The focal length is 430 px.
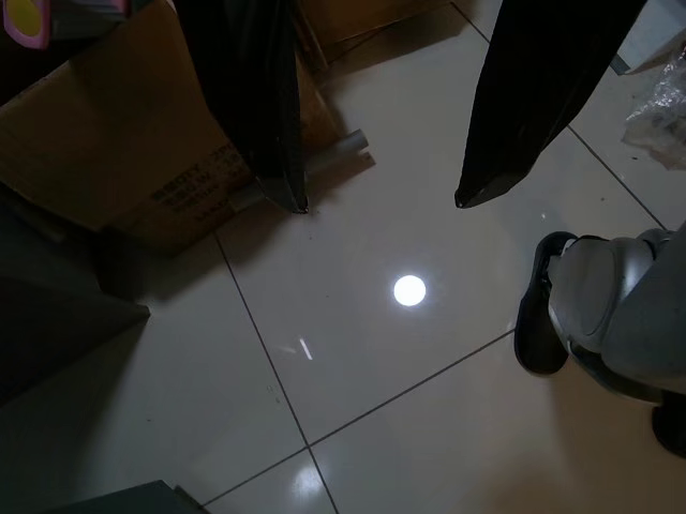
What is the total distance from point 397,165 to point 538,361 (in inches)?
13.55

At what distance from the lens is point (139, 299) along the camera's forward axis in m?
0.73

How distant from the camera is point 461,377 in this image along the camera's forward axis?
0.57 meters

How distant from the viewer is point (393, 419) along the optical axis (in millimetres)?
583

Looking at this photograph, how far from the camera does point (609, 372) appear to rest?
0.28 metres

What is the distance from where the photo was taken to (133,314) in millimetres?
693

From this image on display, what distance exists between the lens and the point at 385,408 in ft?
1.93

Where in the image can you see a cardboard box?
(140, 140)

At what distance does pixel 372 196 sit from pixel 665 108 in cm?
41.6

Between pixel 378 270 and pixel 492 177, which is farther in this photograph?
pixel 378 270

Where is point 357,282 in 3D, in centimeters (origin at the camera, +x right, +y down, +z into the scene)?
(2.0, 2.6, 63.2)

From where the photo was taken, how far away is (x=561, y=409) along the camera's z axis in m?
0.54

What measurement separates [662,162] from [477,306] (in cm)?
31.7

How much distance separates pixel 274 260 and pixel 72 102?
0.34 m

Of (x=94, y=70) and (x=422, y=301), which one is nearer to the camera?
(x=94, y=70)

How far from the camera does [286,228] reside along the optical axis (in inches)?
26.44

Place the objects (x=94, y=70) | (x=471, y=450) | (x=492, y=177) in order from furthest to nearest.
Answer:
1. (x=471, y=450)
2. (x=94, y=70)
3. (x=492, y=177)

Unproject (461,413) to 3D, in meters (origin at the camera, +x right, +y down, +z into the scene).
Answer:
(0.156, 0.200, 0.564)
